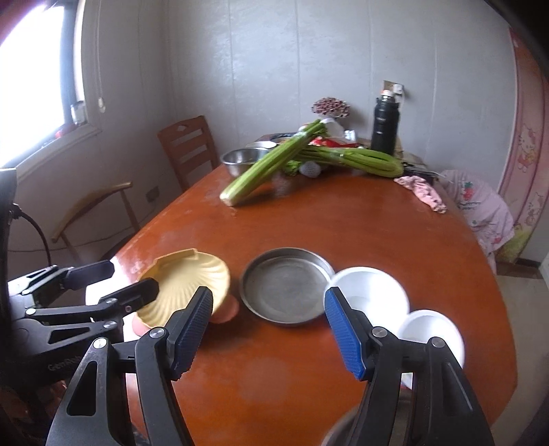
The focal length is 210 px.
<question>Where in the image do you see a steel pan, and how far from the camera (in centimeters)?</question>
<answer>(285, 284), 31 cm</answer>
